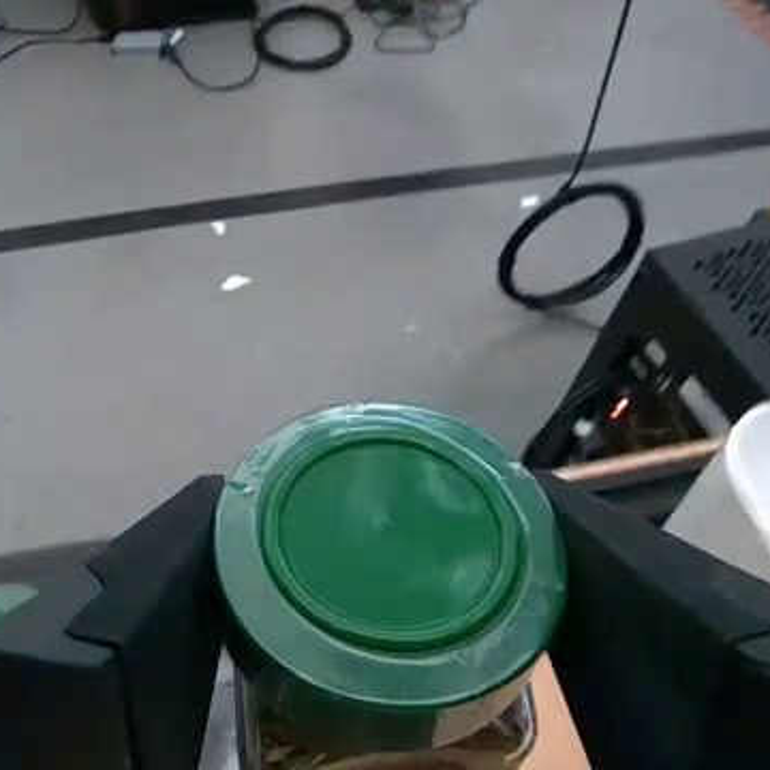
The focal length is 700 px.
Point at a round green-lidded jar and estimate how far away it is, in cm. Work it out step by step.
Location: (392, 557)
Edge pixels: (219, 577), (563, 577)
Apparent span = 563 − 219 = 344 px
Actual span ≈ 4.2 cm
Depth = focal length × actual span ÷ apparent span = 700 × 4.2 ÷ 344 = 8.5 cm
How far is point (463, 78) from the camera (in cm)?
185.1
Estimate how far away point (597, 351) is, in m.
0.849
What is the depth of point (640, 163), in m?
1.650
